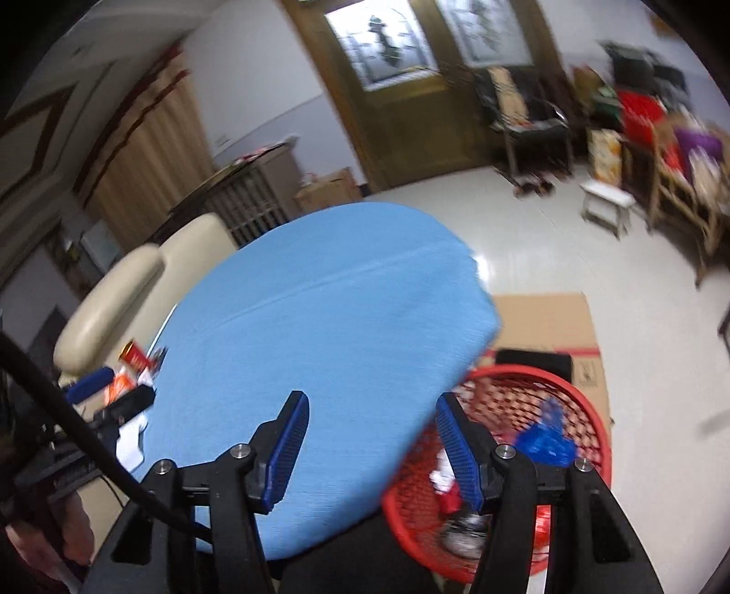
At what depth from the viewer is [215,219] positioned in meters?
1.00

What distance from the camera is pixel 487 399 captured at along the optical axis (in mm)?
327

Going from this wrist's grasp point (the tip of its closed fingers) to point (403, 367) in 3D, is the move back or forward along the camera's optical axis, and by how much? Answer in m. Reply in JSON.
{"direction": "forward", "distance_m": 0.169}

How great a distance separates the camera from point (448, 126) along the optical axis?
2015 mm

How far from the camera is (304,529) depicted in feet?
0.67

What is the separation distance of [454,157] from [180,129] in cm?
284.7

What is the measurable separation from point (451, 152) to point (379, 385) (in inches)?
103.72

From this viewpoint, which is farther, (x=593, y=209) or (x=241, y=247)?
(x=241, y=247)

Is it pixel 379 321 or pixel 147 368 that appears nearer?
pixel 379 321

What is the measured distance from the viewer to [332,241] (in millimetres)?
598

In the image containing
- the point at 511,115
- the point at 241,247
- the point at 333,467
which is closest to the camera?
the point at 333,467

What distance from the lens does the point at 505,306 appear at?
51.4cm

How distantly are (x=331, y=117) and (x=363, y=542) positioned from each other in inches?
108.03

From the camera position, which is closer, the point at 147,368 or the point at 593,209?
the point at 147,368

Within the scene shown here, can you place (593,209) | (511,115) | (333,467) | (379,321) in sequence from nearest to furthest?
1. (333,467)
2. (379,321)
3. (593,209)
4. (511,115)

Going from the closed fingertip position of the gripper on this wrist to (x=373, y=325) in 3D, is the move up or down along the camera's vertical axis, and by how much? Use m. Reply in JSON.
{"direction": "up", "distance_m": 0.032}

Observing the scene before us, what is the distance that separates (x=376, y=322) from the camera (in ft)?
1.20

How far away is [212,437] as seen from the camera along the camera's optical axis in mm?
325

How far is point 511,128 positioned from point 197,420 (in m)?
2.27

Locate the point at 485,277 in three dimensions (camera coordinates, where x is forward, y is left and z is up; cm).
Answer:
(125.4, -55.3, 21.4)

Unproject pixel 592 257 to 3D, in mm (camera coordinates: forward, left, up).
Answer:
(1036, -1099, 318)

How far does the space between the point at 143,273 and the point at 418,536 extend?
3.104 feet

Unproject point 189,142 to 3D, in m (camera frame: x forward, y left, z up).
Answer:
(2.049, 1.899, 1.893)

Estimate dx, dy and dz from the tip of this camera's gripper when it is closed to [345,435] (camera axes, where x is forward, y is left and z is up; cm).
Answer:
(13.6, 2.6, -7.7)

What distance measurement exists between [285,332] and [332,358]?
0.390 ft

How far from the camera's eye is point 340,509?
0.704ft

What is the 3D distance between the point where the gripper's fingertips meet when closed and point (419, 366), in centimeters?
17.0
